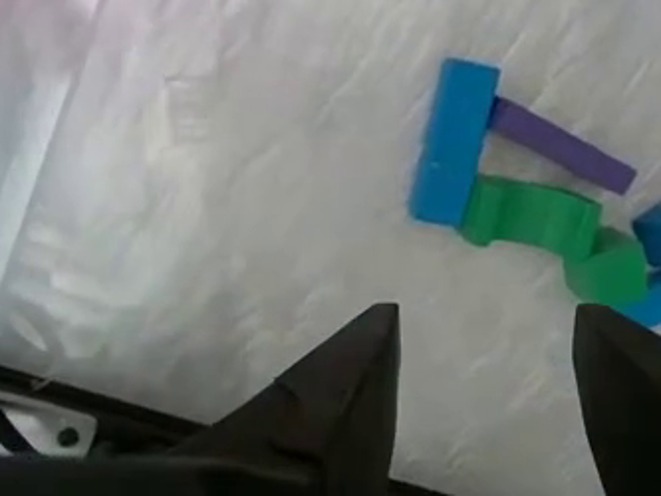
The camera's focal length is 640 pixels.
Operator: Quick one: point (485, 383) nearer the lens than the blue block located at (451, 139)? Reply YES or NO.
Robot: NO.
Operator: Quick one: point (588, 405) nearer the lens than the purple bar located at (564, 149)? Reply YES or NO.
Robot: YES.
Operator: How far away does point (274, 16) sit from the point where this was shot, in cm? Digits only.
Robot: 27.8
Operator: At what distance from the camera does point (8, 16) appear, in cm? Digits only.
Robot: 26.8
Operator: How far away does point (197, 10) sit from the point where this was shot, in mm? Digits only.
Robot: 274
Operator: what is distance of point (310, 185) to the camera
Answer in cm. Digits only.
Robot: 30.1
